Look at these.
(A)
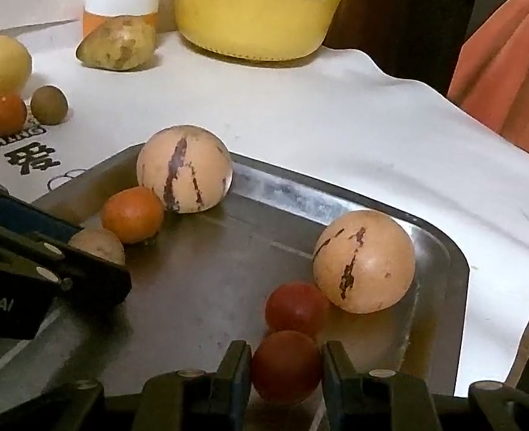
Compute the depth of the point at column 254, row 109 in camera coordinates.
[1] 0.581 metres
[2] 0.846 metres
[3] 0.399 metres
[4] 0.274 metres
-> 3
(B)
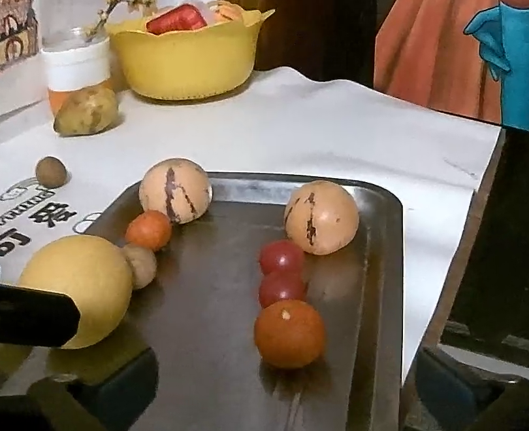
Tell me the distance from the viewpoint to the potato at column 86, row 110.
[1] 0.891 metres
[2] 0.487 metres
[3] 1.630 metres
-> 2
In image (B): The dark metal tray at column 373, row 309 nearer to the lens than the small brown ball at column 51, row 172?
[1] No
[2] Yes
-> 2
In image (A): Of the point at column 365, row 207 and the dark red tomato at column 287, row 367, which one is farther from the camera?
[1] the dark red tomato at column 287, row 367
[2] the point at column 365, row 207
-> 2
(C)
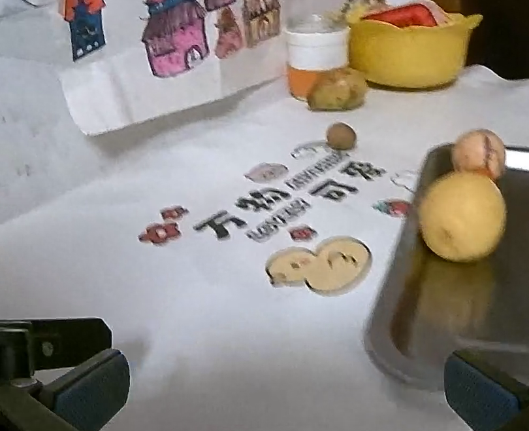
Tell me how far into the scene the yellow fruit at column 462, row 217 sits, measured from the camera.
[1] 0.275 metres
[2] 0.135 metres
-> 1
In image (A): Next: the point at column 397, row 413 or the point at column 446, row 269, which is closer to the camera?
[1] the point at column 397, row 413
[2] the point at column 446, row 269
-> 1
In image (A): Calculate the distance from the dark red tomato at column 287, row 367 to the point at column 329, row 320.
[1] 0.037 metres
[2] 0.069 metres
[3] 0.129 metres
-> 2
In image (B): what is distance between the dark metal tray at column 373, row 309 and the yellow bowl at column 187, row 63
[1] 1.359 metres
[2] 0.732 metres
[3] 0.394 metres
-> 3
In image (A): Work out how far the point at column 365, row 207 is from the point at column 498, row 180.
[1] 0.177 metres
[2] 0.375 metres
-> 1
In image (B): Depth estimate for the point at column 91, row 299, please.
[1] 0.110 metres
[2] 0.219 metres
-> 2
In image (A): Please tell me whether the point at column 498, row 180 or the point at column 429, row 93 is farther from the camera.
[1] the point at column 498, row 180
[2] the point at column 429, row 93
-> 2
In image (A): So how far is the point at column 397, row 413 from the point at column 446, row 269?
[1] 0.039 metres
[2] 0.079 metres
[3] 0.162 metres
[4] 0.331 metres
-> 3
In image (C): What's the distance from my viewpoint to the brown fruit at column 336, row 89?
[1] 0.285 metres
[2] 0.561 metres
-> 2
